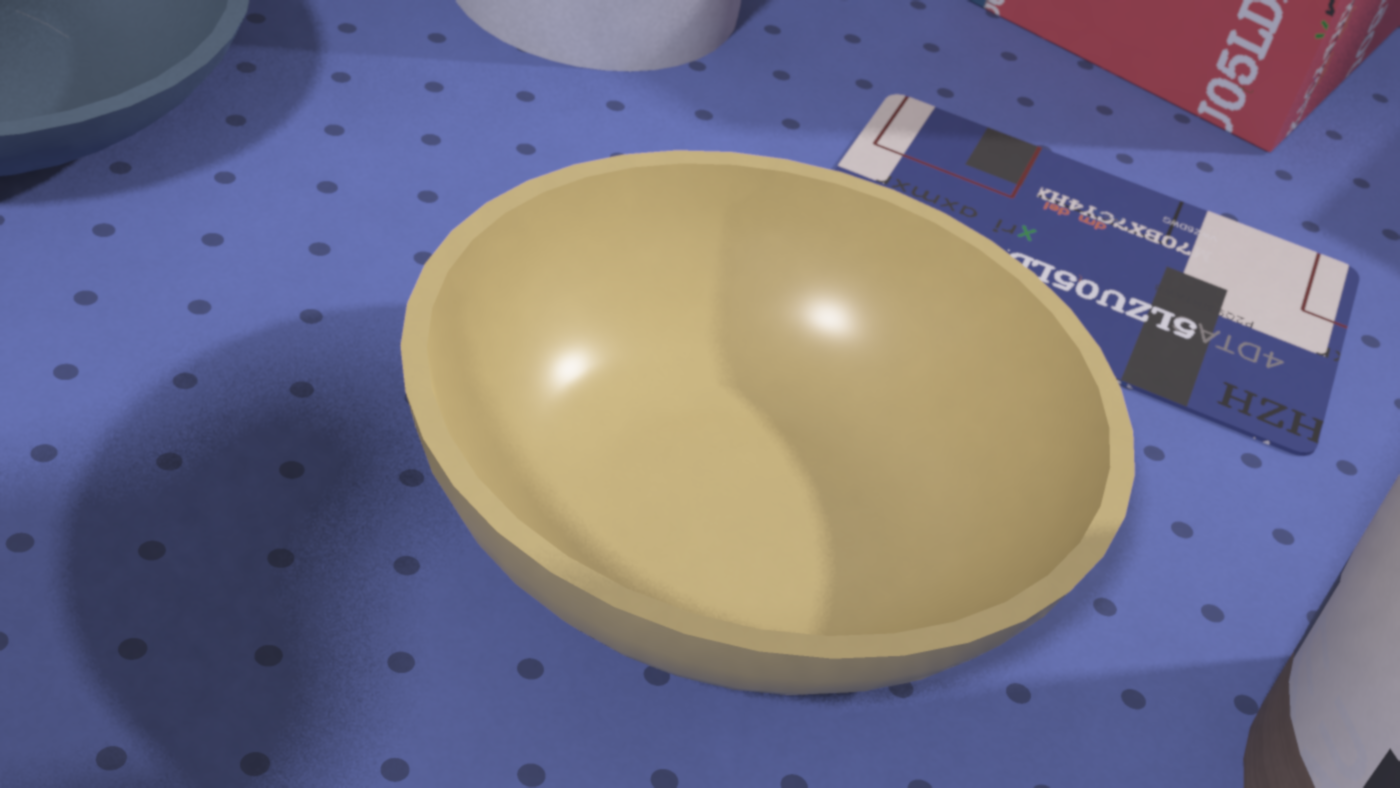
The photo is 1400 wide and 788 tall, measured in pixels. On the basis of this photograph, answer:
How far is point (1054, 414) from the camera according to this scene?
23.6cm

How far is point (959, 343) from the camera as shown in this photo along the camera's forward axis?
249 millimetres

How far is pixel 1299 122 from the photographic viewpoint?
13.41 inches

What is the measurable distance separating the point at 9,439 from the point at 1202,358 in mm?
173

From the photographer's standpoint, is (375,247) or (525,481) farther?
(375,247)

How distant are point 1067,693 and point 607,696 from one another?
0.191 feet

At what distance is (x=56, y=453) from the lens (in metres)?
0.228

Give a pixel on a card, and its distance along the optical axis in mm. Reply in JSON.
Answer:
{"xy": [1137, 271], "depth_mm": 297}

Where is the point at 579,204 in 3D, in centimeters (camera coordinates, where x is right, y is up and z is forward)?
(-1.6, 2.5, 24.4)

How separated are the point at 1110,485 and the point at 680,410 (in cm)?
6.1

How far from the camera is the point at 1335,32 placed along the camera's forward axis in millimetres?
323

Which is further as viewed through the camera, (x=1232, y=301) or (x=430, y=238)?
(x=1232, y=301)

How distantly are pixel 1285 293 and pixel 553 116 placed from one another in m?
0.124

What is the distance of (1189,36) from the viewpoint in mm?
330

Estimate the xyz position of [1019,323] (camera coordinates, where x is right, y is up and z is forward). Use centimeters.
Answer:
(4.3, 0.9, 24.3)

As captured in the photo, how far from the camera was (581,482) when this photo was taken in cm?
23.5

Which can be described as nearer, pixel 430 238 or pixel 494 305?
pixel 494 305

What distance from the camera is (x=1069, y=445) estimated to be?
23.1 cm
